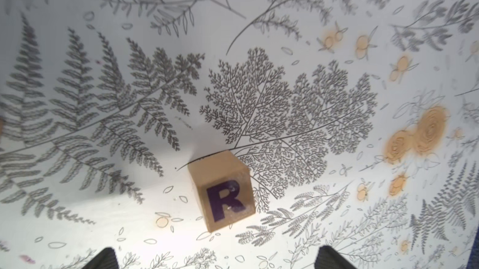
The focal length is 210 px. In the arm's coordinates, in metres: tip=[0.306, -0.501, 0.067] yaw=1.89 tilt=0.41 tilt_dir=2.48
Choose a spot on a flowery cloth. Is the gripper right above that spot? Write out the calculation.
Flowery cloth: at (76, 226)
Going straight down, the gripper lands at: (190, 203)
Error right in the image ~ -0.067 m
Error up in the image ~ -0.003 m
Image right, in the arm's axes = (cos(yaw), sin(yaw)) = (cos(1.89), sin(1.89)) = (-0.314, 0.949)
Image up, in the arm's axes = (-sin(yaw), cos(yaw)) = (-0.949, -0.314)
Move = error right * image right + error up * image up = -0.067 * (-0.314, 0.949) + (-0.003) * (-0.949, -0.314) = (0.024, -0.063) m
New position = tip + move = (0.306, -0.501) + (0.024, -0.063) = (0.330, -0.564) m
Length of the move = sqrt(0.024**2 + (-0.063)**2) = 0.067 m
Lined up (within 0.02 m)? 0.067 >= 0.02, so no
